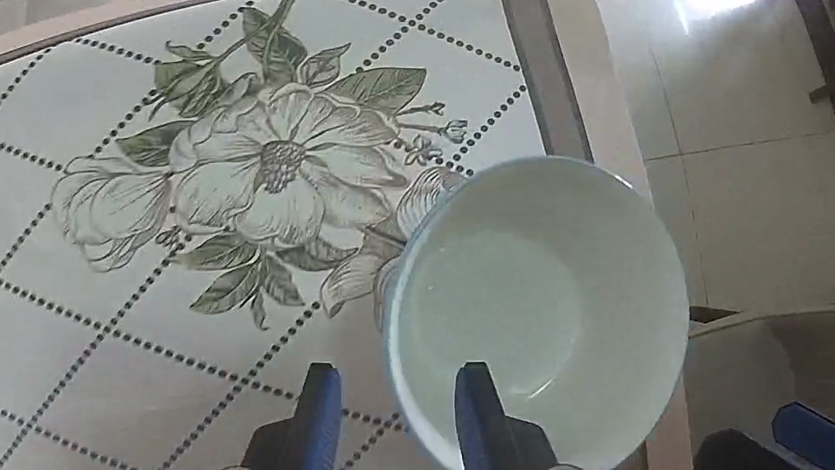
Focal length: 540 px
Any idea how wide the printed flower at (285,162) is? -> About 7 centimetres.
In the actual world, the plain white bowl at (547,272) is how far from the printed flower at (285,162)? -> ~12 centimetres
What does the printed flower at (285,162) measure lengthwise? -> I'd say 9 centimetres.
